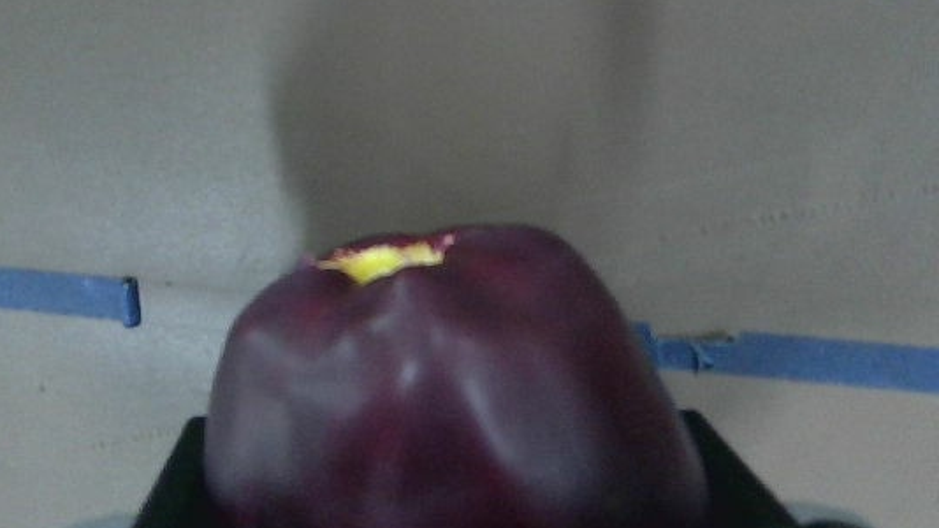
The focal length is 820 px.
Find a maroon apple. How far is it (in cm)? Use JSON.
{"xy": [440, 400], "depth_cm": 12.2}
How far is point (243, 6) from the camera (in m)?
0.14
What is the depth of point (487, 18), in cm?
13.5
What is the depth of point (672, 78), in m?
0.13
